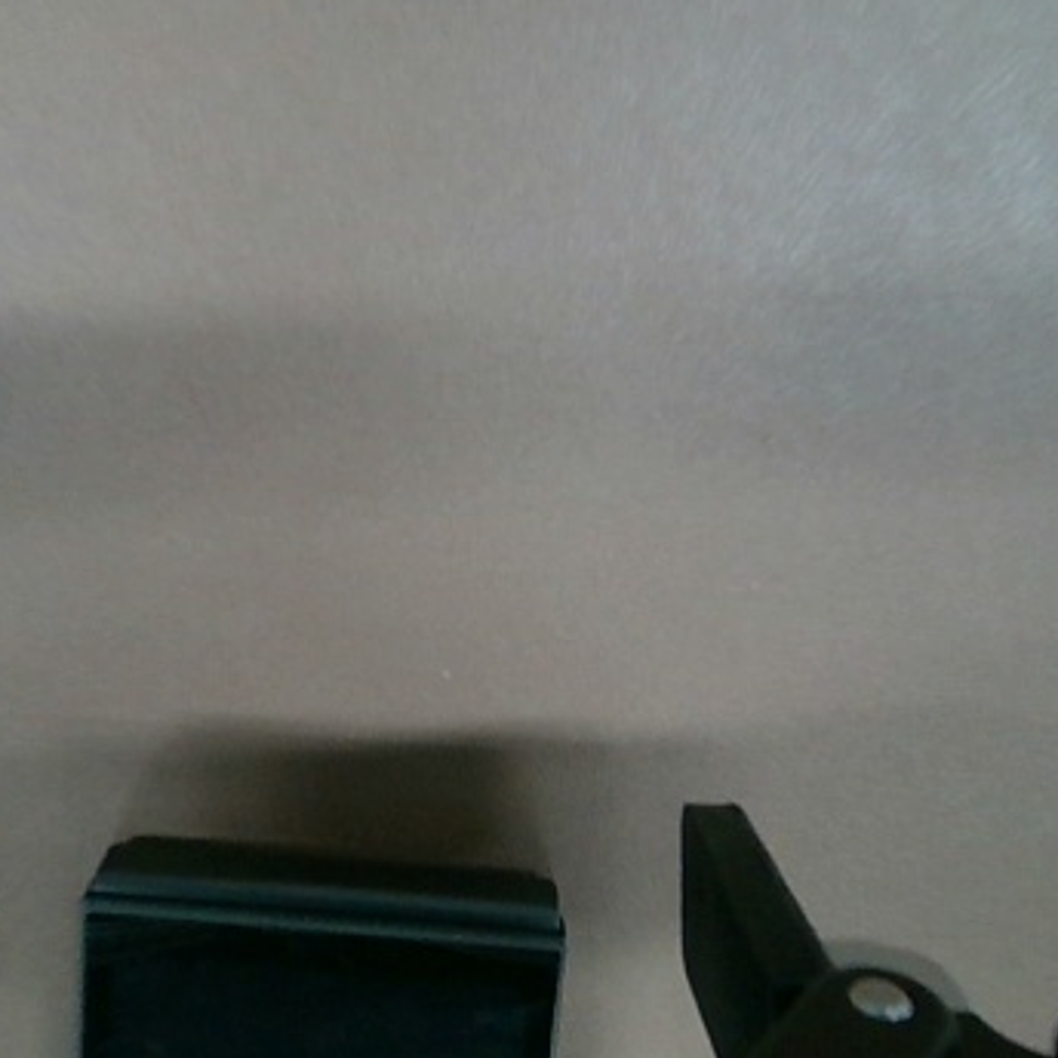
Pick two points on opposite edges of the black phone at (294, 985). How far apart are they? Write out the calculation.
True span: about 6.8 cm
Edges: (84, 985), (558, 985)
Span in pixels = 558 - 84 = 474 px
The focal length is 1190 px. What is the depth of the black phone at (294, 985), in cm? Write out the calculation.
Depth = focal length * true span / span in pixels = 1190 * 6.8 / 474 = 17.1 cm
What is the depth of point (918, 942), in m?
0.187
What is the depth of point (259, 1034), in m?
0.173
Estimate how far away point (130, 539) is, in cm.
18.3
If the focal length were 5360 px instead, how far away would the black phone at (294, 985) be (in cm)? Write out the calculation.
Depth = focal length * true span / span in pixels = 5360 * 6.8 / 474 = 76.9 cm
